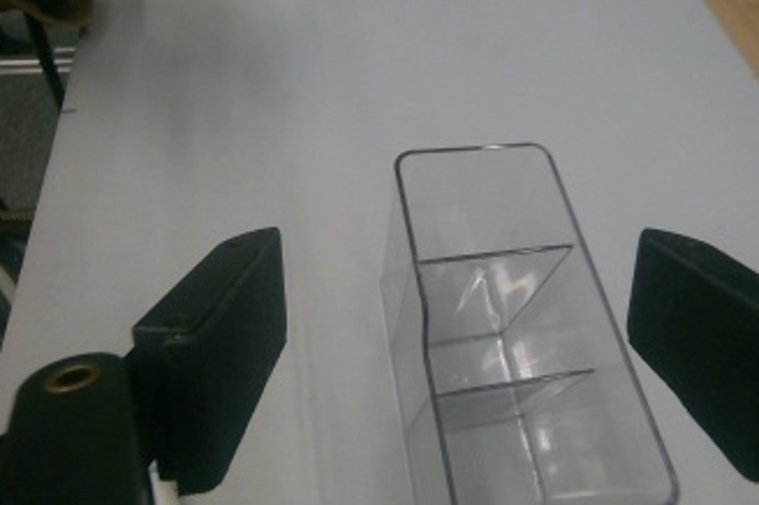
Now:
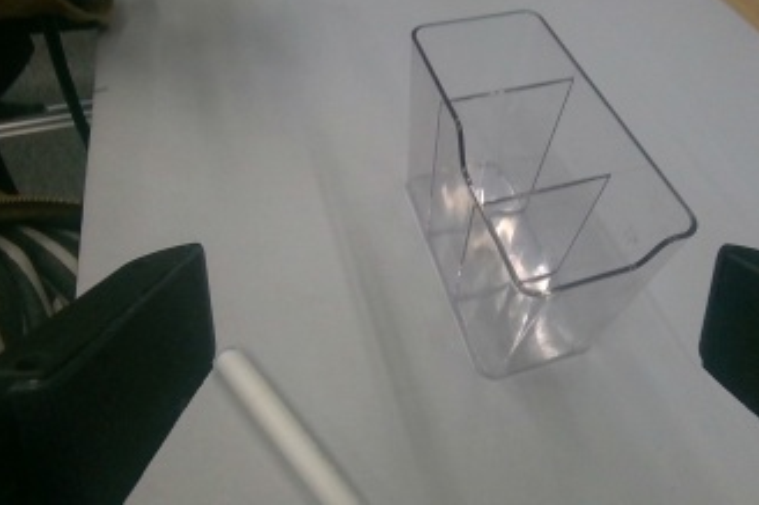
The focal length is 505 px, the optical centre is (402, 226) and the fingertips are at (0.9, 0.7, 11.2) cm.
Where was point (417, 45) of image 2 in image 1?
[399, 180]
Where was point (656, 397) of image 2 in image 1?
out of view
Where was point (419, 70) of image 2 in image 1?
[397, 215]
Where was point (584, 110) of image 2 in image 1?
[575, 286]
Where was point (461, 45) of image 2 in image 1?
[451, 179]
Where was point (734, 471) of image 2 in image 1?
out of view
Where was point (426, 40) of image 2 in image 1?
[410, 174]
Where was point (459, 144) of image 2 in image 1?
[423, 326]
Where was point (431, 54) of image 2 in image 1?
[411, 197]
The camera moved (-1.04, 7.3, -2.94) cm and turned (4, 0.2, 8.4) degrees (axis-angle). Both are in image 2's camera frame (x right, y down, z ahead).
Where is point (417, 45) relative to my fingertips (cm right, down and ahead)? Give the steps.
Match in image 1: (399, 180)
Lens distortion: small
Without the rotation = (399, 180) rotated by (-4, -0.2, -8.4) degrees = (393, 216)
Shift in y = 216 - 45 = 171 px
Pixels from centre = 216 - 226 = -10 px
Depth = (focal length * move down - pixels from centre * move ahead) / shift = (505 * 7.3 - (-10) * (-2.94)) / 171 = (3686.5 - 29.4) / 171 = 3657.1 / 171 = 21.4 cm
Right of the camera = (x - centre x) * depth / focal length = (417 - 402) * 21.4 / 505 = 0.6 cm
Down from the camera = (y - centre y) * depth / focal length = (45 - 226) * 21.4 / 505 = -7.7 cm
Offset = (right, down, depth) - fingertips = (0.6, -7.7, 21.4) - (0.9, 0.7, 11.2) = (-0.3, -8.4, 10.2) cm
Is that point where the fingertips would close? no
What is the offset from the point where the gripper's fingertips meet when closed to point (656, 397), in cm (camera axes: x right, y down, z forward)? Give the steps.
Match in image 1: out of view, so can't triangulate
Estimated depth ~ 23.5 cm
Right of the camera = (x - centre x) * depth / focal length = (656 - 402) * 23.5 / 505 = 11.8 cm
Down from the camera = (y - centre y) * depth / focal length = (397 - 226) * 23.5 / 505 = 8.0 cm
Offset = (right, down, depth) - fingertips = (11.8, 8.0, 23.5) - (0.9, 0.7, 11.2) = (10.9, 7.3, 12.3) cm
Is that point where the fingertips would close? no
